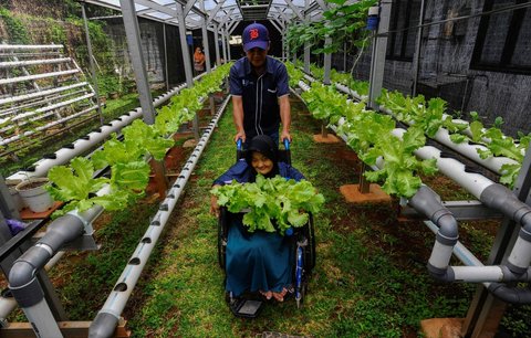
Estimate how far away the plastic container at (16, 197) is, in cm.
208.4
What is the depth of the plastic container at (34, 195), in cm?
208.2
